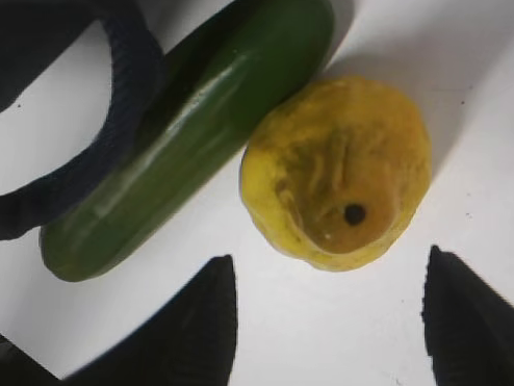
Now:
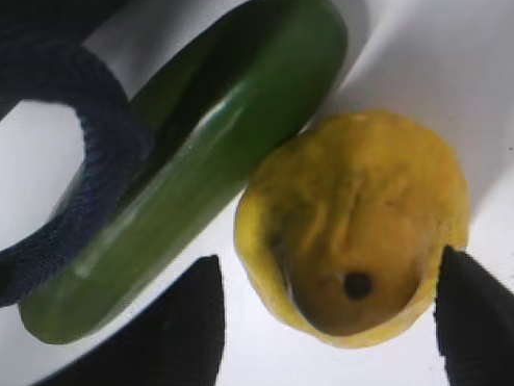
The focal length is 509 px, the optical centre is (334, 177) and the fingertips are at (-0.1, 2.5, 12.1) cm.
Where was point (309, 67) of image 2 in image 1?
[302, 38]
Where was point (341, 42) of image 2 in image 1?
[330, 23]
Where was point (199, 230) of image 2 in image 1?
[206, 178]
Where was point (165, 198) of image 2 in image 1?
[178, 146]
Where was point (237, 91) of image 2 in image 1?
[242, 58]
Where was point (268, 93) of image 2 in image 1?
[268, 60]
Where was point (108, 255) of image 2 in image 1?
[125, 197]
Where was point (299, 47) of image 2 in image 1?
[294, 22]
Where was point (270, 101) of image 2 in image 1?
[269, 67]
